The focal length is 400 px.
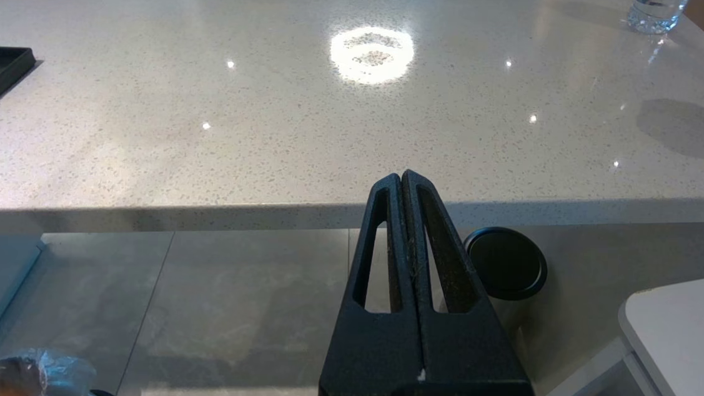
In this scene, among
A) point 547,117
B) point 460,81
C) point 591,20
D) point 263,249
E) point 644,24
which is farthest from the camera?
point 263,249

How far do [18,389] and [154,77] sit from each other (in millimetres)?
784

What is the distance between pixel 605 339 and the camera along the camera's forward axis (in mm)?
715

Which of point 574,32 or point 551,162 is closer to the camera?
point 551,162

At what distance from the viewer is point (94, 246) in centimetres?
131.1

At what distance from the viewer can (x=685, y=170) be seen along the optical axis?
1.221ft

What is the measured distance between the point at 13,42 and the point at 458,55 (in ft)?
1.99

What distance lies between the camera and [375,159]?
394mm

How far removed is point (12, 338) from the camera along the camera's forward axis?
3.684 feet

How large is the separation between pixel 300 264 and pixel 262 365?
314 mm

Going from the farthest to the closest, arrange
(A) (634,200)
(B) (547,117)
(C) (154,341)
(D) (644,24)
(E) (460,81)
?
(C) (154,341) → (D) (644,24) → (E) (460,81) → (B) (547,117) → (A) (634,200)

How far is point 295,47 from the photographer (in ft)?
1.77

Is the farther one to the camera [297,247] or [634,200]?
[297,247]

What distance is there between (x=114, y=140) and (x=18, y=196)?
96mm

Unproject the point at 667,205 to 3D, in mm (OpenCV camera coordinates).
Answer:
(294, 7, 355)

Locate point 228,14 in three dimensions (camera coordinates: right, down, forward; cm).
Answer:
(-18.6, -27.5, 60.8)

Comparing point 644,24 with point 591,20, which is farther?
point 591,20

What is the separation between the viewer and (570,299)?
831 mm

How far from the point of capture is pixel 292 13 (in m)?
0.61

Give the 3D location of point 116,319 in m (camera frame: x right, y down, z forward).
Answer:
(-0.670, 0.347, 1.149)

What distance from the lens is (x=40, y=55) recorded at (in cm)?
53.9

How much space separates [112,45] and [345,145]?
0.38 m

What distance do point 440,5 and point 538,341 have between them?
0.83m
